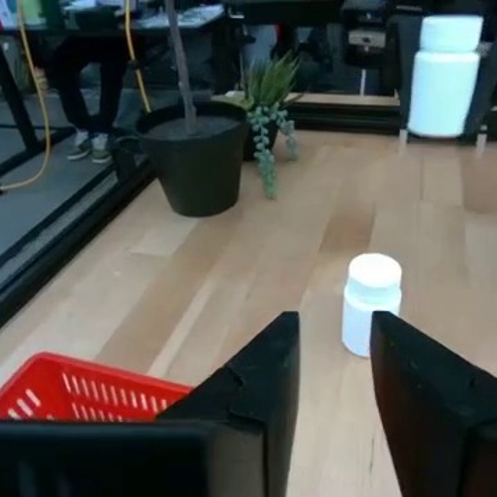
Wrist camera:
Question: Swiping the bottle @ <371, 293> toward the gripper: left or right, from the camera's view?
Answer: left

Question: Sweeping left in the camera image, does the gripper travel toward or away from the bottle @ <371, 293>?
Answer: away from

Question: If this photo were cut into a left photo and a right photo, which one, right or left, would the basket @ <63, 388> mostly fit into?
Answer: left

